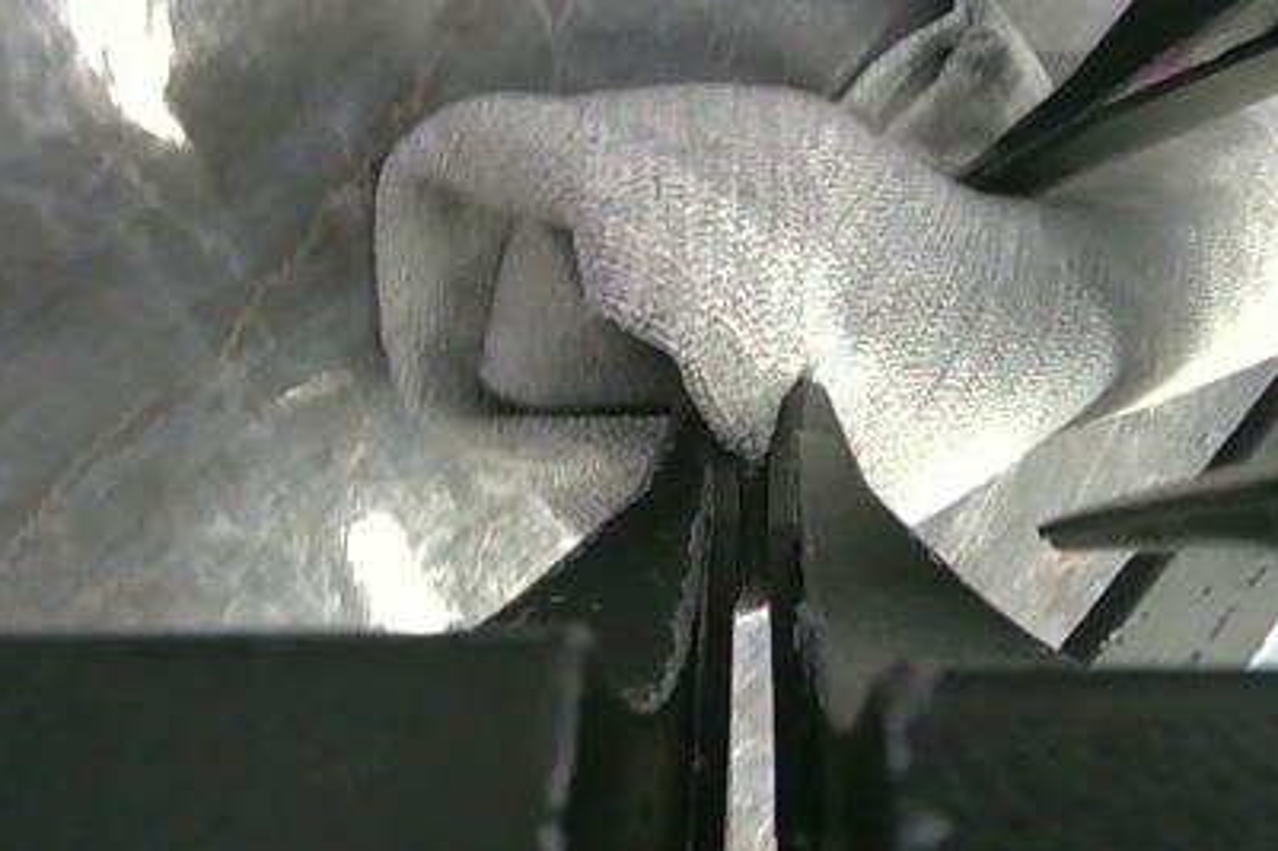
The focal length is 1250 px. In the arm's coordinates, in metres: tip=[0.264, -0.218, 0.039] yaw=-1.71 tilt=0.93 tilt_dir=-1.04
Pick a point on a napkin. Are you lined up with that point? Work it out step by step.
Napkin: pixel (820, 259)
Where the gripper would land, going straight down: (576, 333)
Error right in the image ~ 0.011 m
Error up in the image ~ 0.017 m
Image right, in the arm's axes = (cos(yaw), sin(yaw)) = (cos(-1.71), sin(-1.71)) = (-0.139, -0.990)
Image up, in the arm's axes = (-sin(yaw), cos(yaw)) = (0.990, -0.139)
Move = error right * image right + error up * image up = 0.011 * (-0.139, -0.990) + 0.017 * (0.990, -0.139) = (0.015, -0.013) m
New position = tip + move = (0.264, -0.218) + (0.015, -0.013) = (0.279, -0.231) m
Length of the move = sqrt(0.015**2 + (-0.013)**2) = 0.01985 m
Lined up (within 0.02 m)? 0.01985 < 0.02, so yes
